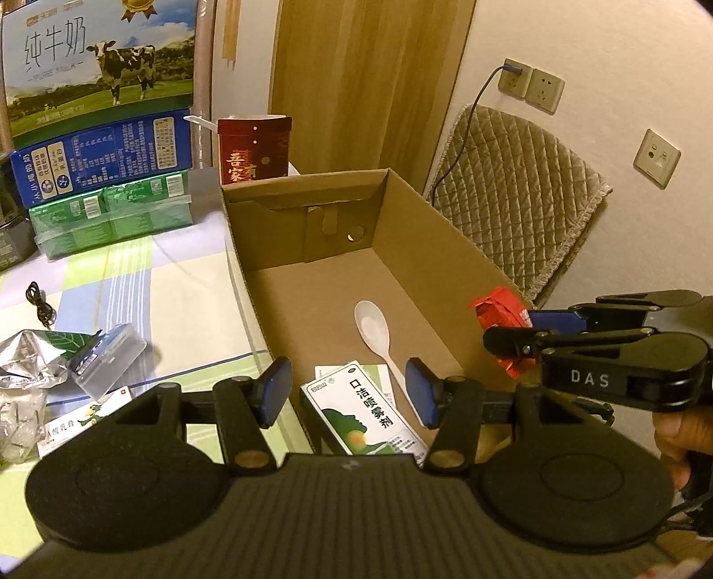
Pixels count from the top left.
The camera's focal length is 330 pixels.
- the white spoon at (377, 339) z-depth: 369 mm.
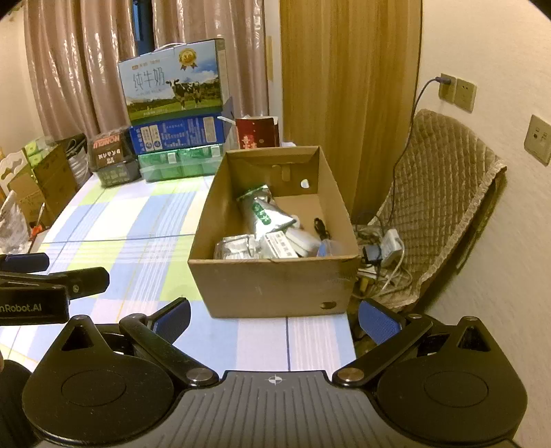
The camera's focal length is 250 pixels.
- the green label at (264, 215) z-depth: 493 mm.
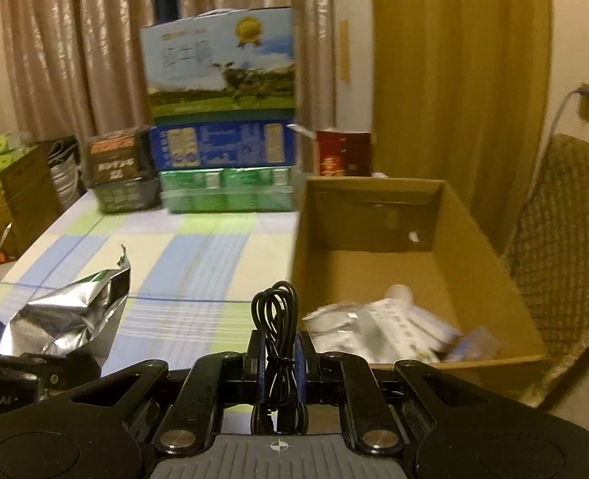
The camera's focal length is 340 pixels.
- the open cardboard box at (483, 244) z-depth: 343 mm.
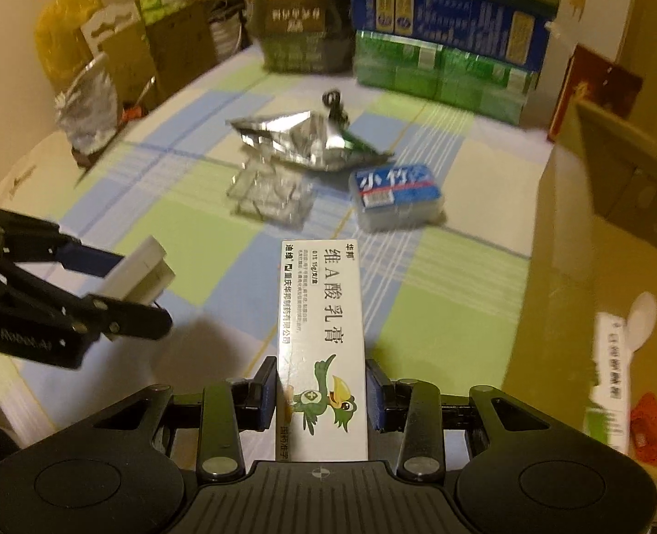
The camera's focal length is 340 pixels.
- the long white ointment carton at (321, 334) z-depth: 136 mm.
